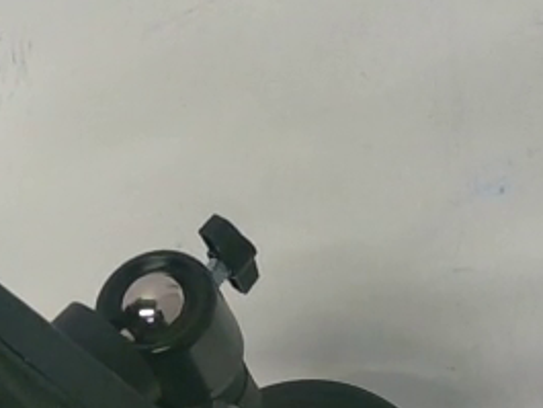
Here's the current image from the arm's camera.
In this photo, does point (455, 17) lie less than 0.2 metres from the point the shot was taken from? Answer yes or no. no
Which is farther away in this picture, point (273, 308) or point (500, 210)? point (273, 308)
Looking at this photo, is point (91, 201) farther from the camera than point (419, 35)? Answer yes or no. yes
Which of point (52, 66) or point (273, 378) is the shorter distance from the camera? point (273, 378)
